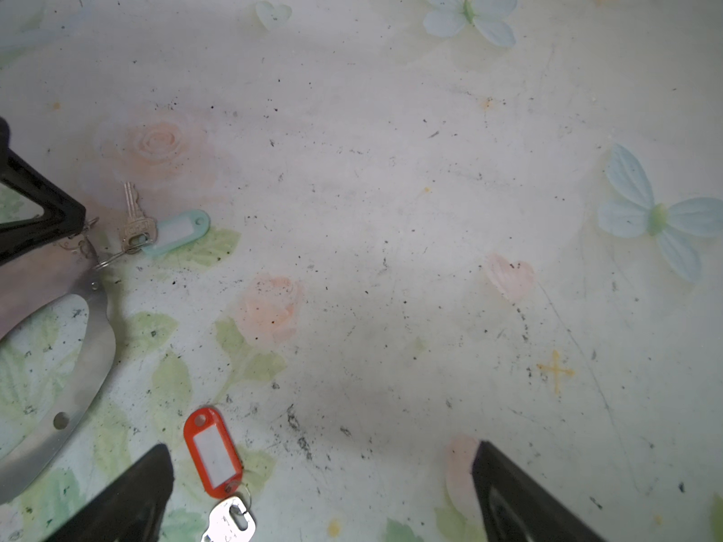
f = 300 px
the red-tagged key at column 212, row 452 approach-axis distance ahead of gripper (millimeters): 58
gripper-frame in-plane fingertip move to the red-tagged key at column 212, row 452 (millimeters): left by 63, down by 75
